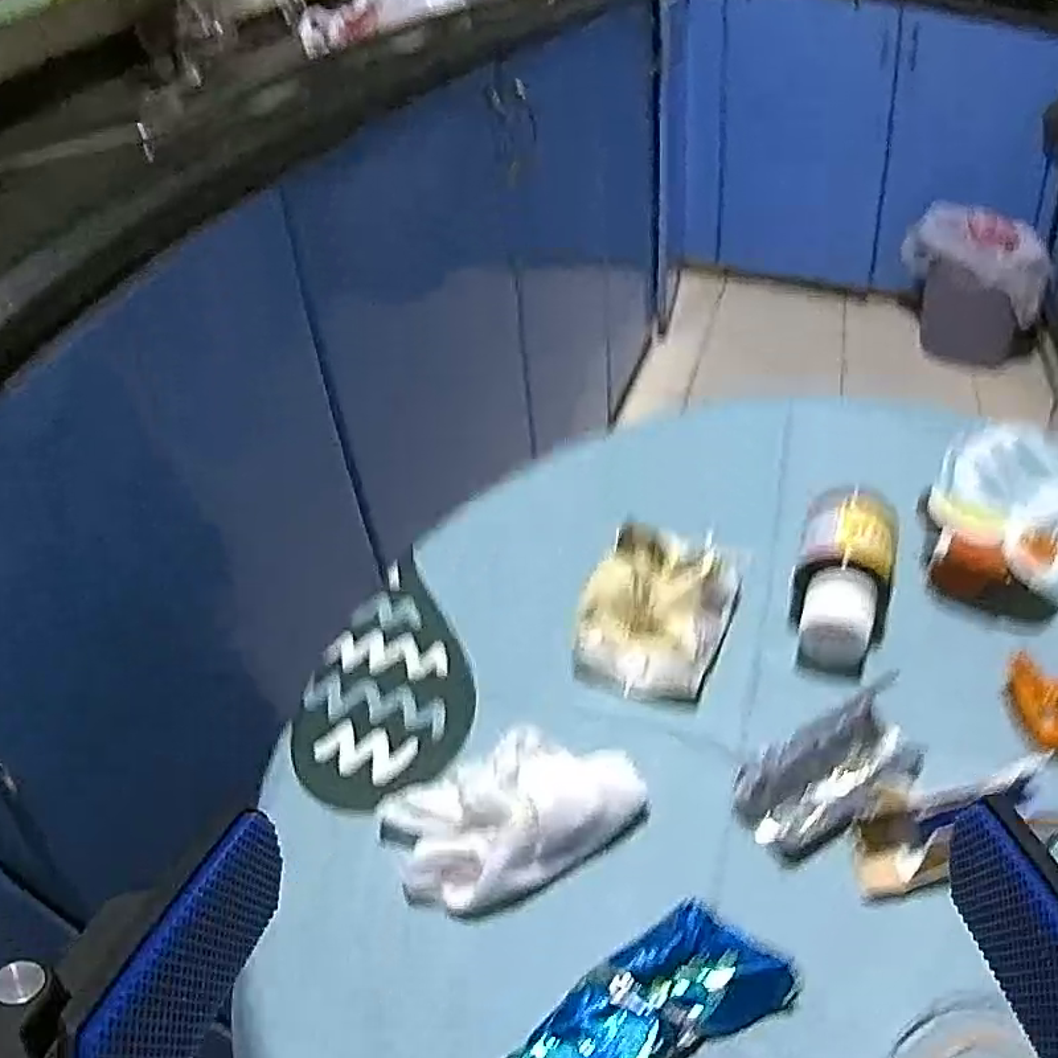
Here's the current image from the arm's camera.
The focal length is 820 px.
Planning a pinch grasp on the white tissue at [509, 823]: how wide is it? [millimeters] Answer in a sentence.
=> Measured across, the white tissue at [509, 823] comes to 49mm.
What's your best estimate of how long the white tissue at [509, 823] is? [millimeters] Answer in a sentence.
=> The longest visible dimension of the white tissue at [509, 823] is 91mm.
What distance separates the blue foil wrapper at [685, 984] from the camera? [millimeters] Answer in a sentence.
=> Looking through the camera, the blue foil wrapper at [685, 984] is about 234mm away.
